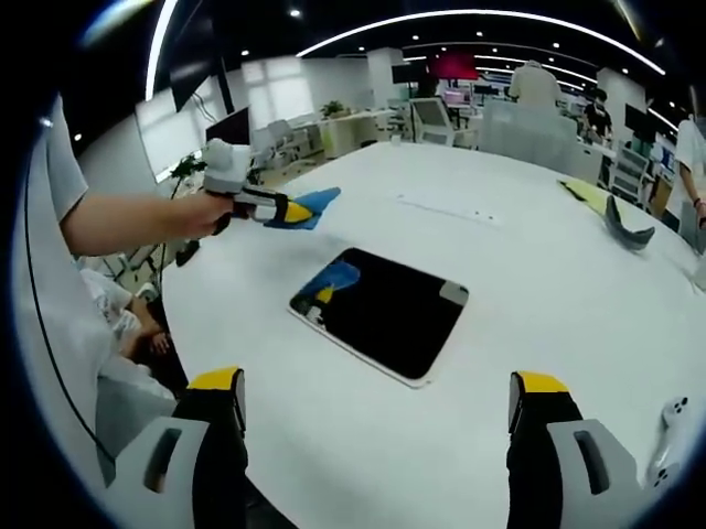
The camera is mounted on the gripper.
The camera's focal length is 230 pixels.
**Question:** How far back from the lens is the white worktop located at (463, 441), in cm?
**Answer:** 17 centimeters

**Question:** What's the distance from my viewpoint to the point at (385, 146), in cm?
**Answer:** 106 centimeters

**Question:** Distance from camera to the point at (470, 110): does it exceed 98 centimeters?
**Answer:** yep

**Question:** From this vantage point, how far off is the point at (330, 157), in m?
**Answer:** 4.20 meters

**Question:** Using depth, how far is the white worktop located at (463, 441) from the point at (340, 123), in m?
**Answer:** 4.65 meters

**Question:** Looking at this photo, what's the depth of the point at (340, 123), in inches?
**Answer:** 148 inches

